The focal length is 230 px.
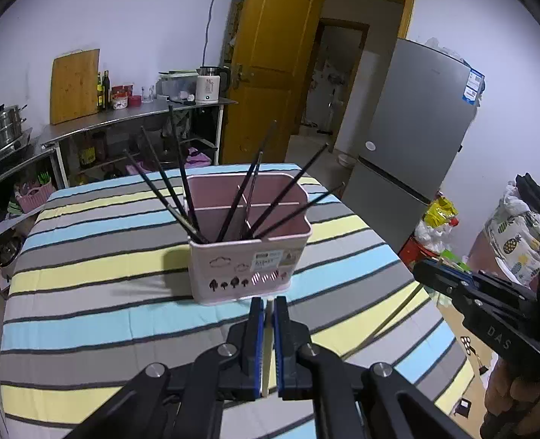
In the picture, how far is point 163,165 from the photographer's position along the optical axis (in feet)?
4.17

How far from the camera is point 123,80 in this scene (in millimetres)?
1089

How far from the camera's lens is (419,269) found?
0.16m

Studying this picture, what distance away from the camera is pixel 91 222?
13.95 inches

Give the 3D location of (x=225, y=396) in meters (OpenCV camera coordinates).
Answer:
(-0.015, 0.058, 0.060)

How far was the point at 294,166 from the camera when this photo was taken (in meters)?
0.73

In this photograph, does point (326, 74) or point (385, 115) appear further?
point (326, 74)

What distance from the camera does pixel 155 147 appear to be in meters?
1.35

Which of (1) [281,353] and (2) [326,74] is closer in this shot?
(1) [281,353]

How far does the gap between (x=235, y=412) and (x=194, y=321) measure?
0.13 m

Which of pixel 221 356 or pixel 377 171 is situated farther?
pixel 377 171

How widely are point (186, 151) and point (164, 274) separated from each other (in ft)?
4.23

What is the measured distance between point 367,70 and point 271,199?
119.41 inches

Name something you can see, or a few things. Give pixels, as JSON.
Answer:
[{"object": "pale wooden chopstick", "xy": [267, 347]}]

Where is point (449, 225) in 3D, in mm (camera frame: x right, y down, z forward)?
(1117, 3, 1132)

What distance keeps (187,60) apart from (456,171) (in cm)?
208.7

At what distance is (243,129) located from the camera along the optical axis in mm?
1724

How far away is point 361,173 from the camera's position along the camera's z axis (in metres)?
1.24
